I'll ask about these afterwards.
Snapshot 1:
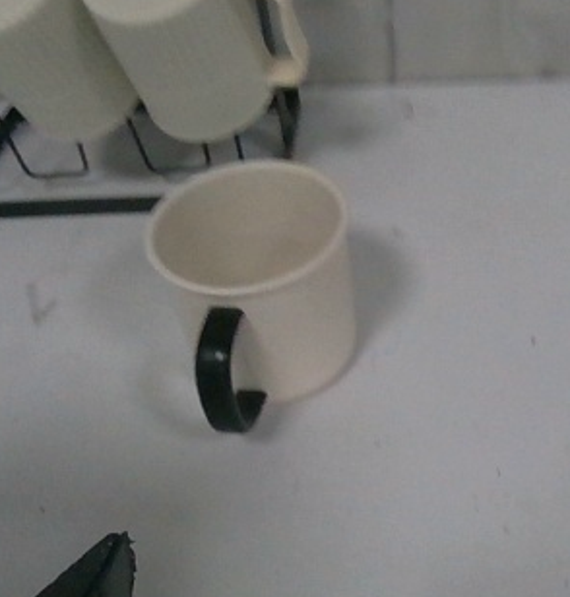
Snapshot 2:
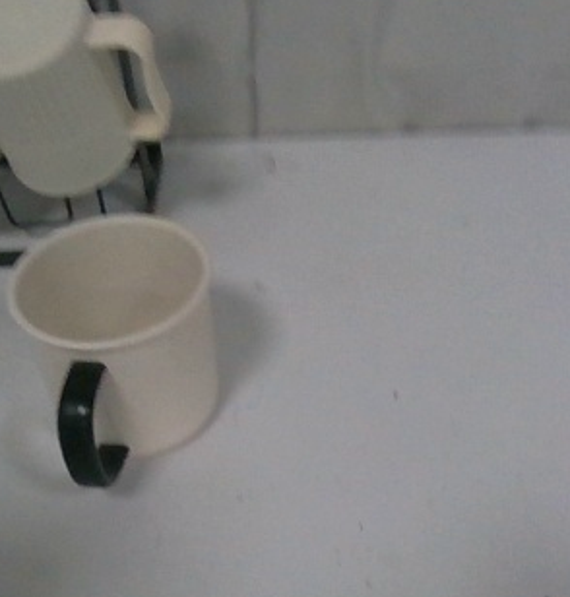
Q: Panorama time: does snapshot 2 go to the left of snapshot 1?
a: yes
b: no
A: b: no
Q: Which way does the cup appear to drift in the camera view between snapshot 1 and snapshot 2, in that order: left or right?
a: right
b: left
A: b: left
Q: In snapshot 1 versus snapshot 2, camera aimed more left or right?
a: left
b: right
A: a: left
